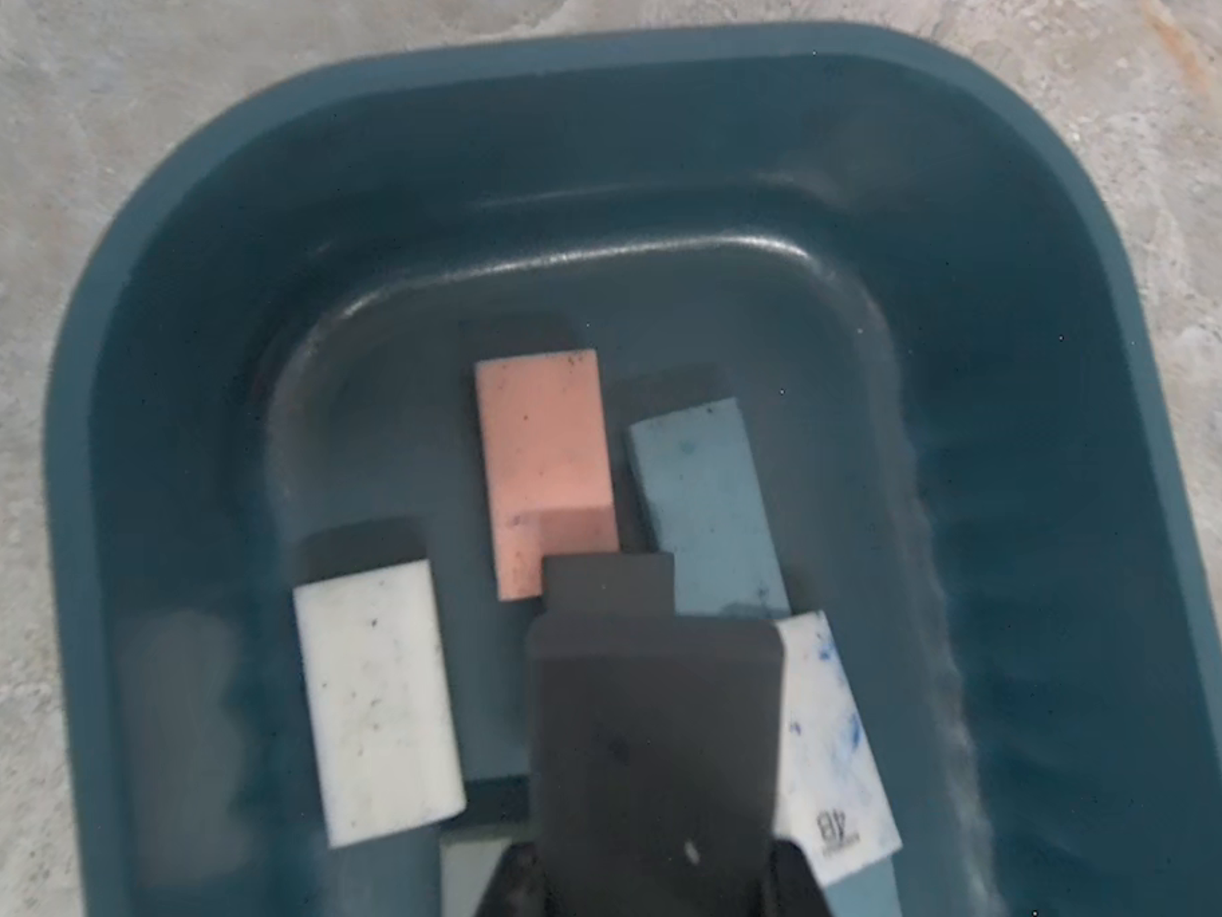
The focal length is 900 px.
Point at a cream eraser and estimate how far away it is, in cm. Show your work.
Pixel: (365, 622)
Endpoints: (310, 714), (448, 694)
Size in pixels = sqrt((448 - 310)**2 + (714 - 694)**2) = 139 px
Physical size ~ 2.4 cm
Depth = focal length * physical size / size in pixels = 900 * 2.4 / 139 = 15.5 cm
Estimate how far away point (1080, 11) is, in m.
0.24
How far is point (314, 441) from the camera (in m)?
0.18
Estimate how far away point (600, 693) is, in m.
0.09
